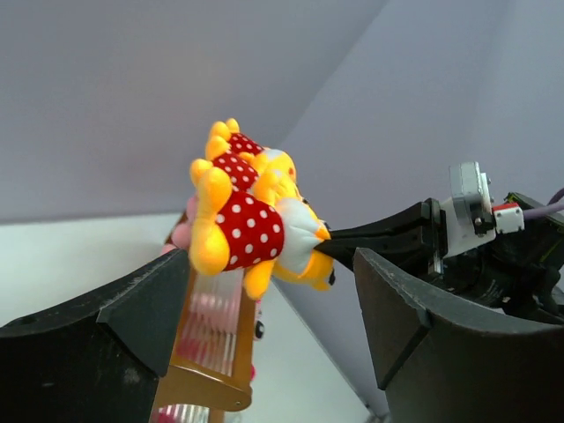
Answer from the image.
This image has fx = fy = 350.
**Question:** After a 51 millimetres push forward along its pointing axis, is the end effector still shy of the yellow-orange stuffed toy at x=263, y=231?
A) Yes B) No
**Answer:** A)

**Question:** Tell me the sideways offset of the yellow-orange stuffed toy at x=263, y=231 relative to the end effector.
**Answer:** Left by 14 millimetres

